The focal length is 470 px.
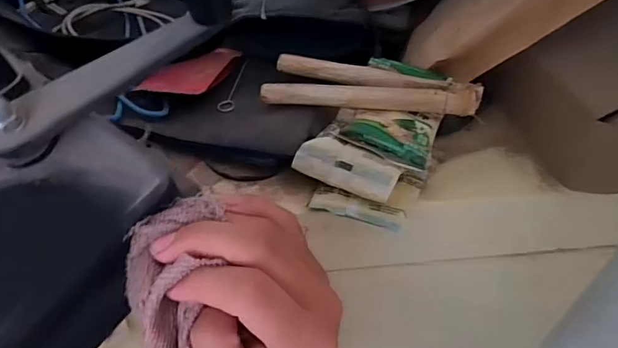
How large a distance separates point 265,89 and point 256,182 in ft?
0.241

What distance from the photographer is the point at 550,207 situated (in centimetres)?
37.6

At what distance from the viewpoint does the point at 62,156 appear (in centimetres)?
22.1

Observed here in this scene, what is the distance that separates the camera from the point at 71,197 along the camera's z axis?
209mm

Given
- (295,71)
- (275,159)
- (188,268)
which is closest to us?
(188,268)

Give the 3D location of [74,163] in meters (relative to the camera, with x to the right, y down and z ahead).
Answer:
(-0.111, -0.005, 0.217)

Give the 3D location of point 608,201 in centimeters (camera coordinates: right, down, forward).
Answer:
(22.9, 2.0, 37.0)

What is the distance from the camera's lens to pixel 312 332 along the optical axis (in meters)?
0.197

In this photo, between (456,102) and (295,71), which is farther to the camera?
(295,71)

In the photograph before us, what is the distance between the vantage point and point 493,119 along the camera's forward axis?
425 millimetres

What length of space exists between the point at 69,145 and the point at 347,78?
22.5 cm

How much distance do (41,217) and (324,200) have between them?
0.596 feet

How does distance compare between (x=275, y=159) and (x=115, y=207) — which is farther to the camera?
(x=275, y=159)

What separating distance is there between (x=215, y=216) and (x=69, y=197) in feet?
0.228

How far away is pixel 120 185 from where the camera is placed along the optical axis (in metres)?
0.209

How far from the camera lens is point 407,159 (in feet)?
1.105

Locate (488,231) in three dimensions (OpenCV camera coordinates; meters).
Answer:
(0.141, 0.045, 0.379)

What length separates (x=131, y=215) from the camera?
0.202m

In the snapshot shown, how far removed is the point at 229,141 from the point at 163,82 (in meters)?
0.079

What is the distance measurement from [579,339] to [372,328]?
0.227m

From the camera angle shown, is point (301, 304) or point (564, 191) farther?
point (564, 191)

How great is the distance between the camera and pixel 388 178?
0.319 metres

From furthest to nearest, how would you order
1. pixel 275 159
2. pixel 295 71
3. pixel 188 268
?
pixel 295 71 > pixel 275 159 > pixel 188 268
